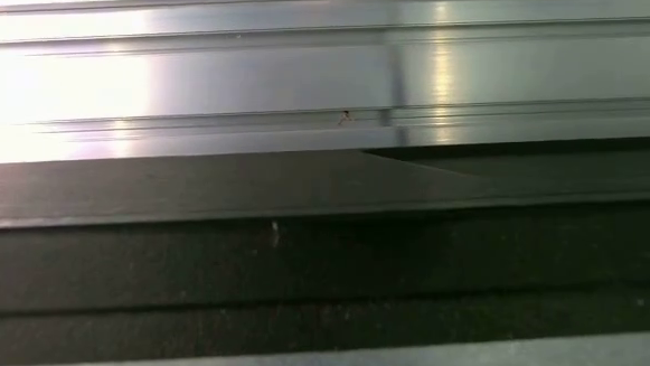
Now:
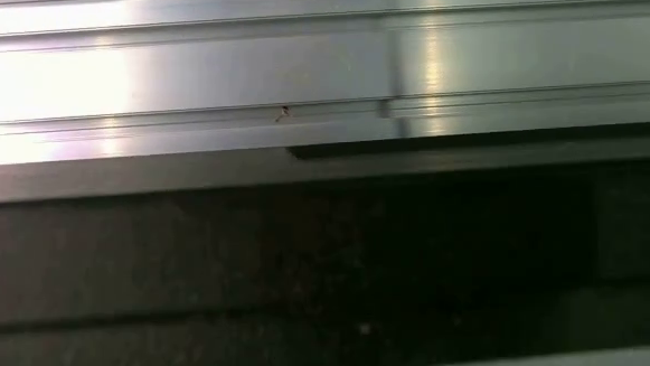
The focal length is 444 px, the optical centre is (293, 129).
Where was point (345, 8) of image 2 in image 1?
[356, 22]
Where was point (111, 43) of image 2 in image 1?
[123, 49]
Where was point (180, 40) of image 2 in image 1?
[194, 51]
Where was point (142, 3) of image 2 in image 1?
[157, 14]
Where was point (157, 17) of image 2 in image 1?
[170, 27]
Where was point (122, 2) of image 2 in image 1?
[138, 13]
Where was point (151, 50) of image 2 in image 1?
[166, 60]
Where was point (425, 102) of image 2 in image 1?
[432, 115]
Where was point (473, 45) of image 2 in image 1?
[480, 60]
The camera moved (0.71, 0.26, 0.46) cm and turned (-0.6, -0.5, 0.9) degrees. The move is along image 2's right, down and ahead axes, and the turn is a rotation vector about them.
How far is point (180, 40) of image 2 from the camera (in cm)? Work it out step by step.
Match in image 1: (194, 51)
Lens distortion: small
Corrected for the turn = (194, 51) rotated by (0.6, 0.5, -0.9) degrees = (197, 48)
Shift in x = 197 − 180 = 17 px
Pixels from centre = 197 − 293 = -96 px
Depth = (focal length × move right − pixels from centre × move ahead) / shift = (444 × 0.71 − (-96) × 0.46) / 17 = (315.24 − (-44.16)) / 17 = 359.4 / 17 = 21.1 cm
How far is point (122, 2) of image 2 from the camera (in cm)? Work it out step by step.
Match in image 1: (138, 13)
Lens distortion: small
Corrected for the turn = (138, 13) rotated by (0.6, 0.5, -0.9) degrees = (140, 11)
Shift in x = 140 − 122 = 18 px
Pixels from centre = 140 − 293 = -153 px
Depth = (focal length × move right − pixels from centre × move ahead) / shift = (444 × 0.71 − (-153) × 0.46) / 18 = (315.24 − (-70.38)) / 18 = 385.62 / 18 = 21.4 cm
